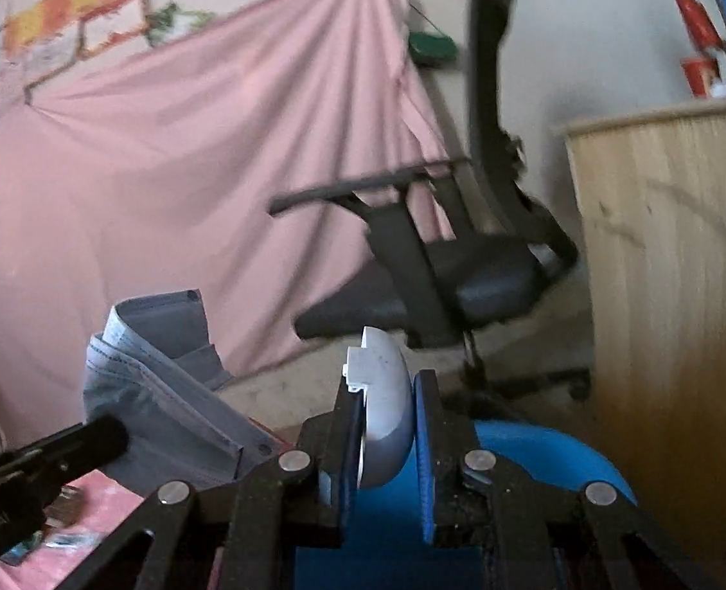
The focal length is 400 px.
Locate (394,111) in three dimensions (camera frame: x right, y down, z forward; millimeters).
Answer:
(88, -533, 1058)

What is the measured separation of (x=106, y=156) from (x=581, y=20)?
181.1 cm

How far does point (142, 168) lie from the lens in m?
0.987

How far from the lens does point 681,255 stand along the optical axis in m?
0.371

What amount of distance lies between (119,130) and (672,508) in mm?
1617

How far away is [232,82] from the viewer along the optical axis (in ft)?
3.245

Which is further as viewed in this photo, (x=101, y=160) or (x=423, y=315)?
(x=101, y=160)

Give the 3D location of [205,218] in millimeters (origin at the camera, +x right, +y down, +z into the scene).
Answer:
(-456, -219, 1062)

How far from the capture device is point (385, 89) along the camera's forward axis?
3.392 feet

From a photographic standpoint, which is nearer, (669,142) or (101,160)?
(669,142)

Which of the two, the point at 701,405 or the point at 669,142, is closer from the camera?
the point at 669,142

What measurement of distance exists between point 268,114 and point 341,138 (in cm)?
22.5

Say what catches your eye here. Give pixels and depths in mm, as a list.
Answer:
- blue bin (534, 455): 287 mm

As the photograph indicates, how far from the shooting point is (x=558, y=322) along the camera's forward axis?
133.1 cm

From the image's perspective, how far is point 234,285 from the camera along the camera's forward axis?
43.39 inches

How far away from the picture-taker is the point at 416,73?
1009 mm

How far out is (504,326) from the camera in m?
1.306

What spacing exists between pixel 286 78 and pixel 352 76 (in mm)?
192
